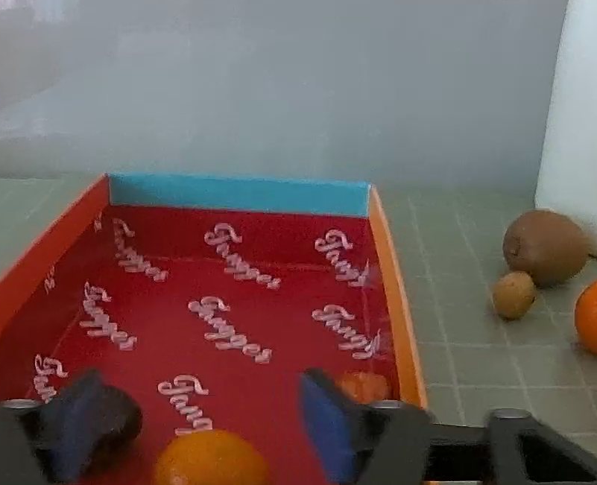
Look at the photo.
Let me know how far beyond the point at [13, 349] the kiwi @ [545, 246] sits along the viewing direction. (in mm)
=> That's about 105 mm.
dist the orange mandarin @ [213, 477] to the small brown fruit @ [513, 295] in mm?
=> Around 202 mm, point to point.
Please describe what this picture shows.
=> The picture shows a red-lined box with repeated white lettering and several pieces of fruit in and beside it on a tiled surface, with a robotic gripper in the foreground.
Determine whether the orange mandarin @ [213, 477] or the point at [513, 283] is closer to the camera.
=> The orange mandarin @ [213, 477], by the look of it.
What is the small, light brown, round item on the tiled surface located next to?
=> It is next to a larger brown, kiwi-like fruit.
